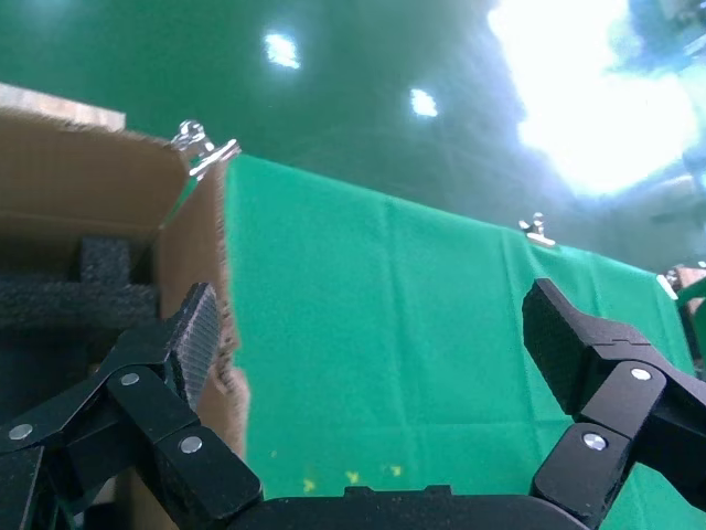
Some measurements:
Prompt: Identify whichever of the carton at pixel (38, 166) and the spot at pixel (274, 338) lies farther from the camera.
Response: spot at pixel (274, 338)

Prompt: Any idea how far the spot at pixel (231, 216) is from the carton at pixel (38, 166)? [meters] Round it. Leave out the unit.
Response: 0.24

Prompt: Range to the spot at pixel (32, 367)? [meters] Round it. Leave out the unit.
Response: 0.46

Prompt: Where along the depth axis is the spot at pixel (477, 454), counting from the camera? [meters] Round it. Leave out the unit.
Response: 0.69

